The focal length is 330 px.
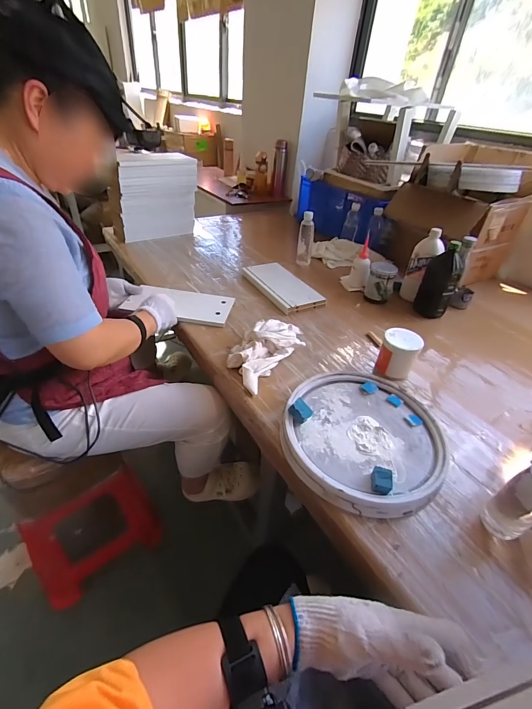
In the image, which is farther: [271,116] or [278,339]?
[271,116]

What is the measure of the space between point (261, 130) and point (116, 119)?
6.340ft

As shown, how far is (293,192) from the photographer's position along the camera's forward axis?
2.132 meters

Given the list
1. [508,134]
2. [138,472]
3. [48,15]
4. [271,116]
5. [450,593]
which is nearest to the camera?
[450,593]

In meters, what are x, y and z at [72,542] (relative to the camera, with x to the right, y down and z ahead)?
(-0.716, 0.695, 1.212)

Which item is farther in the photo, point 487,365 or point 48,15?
point 487,365

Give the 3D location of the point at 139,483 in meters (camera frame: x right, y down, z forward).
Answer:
(-0.435, 0.445, 1.131)

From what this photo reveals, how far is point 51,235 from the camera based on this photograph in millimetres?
531

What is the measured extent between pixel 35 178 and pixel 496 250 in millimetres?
1497

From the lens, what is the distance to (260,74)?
2054 mm

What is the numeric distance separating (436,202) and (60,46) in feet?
3.822

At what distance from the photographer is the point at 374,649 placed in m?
0.296

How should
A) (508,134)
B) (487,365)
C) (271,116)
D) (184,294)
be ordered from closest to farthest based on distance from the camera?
(487,365) < (184,294) < (508,134) < (271,116)

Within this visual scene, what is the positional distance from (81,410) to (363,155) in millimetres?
1397

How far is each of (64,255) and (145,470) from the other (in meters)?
0.886

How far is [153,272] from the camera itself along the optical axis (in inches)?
44.86

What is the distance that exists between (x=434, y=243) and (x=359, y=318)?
343 millimetres

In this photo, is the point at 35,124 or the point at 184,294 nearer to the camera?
the point at 35,124

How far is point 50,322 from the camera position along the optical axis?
547 millimetres

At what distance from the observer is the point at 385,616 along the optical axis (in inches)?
13.04

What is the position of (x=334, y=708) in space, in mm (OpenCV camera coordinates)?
(107, 551, 510)

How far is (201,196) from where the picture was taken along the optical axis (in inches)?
74.58

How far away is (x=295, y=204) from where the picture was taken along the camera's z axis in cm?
192.7
